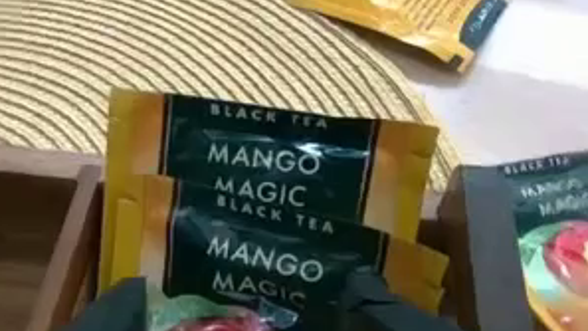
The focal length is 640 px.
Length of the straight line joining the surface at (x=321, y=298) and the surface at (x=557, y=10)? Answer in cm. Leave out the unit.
22.2

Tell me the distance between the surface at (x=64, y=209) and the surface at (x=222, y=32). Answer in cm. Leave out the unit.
13.3

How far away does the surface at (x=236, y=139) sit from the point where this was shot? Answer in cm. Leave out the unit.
12.3

